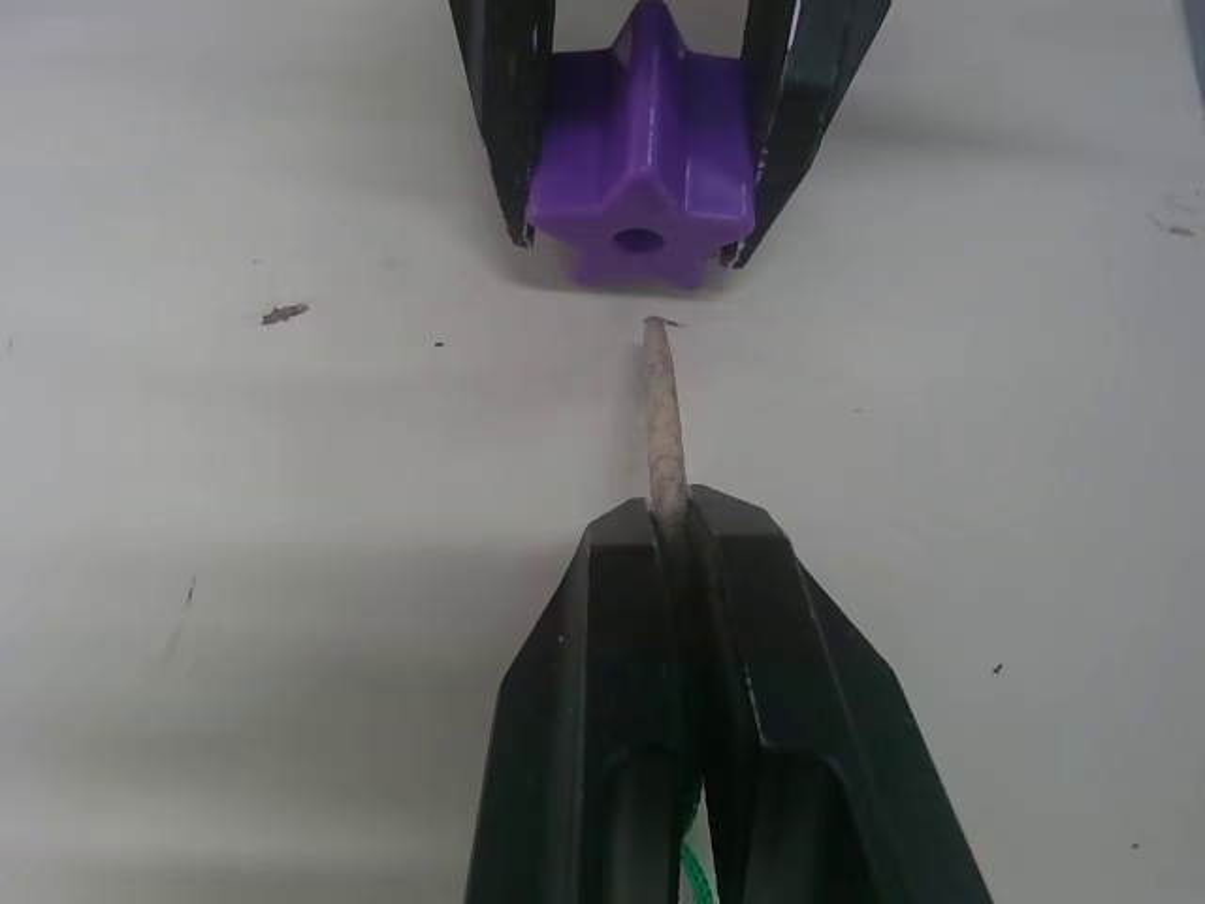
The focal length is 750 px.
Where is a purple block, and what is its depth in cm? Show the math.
Pixel: (642, 179)
Endpoints: (544, 138), (749, 147)
Span in the image = √((749 − 544)² + (147 − 138)²) = 205 px
Physical span ≈ 2.9 cm
Depth = focal length × physical span ÷ span in the image = 750 × 2.9 ÷ 205 = 10.6 cm
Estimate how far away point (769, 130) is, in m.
0.101
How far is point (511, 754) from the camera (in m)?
0.062
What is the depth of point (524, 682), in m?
0.068
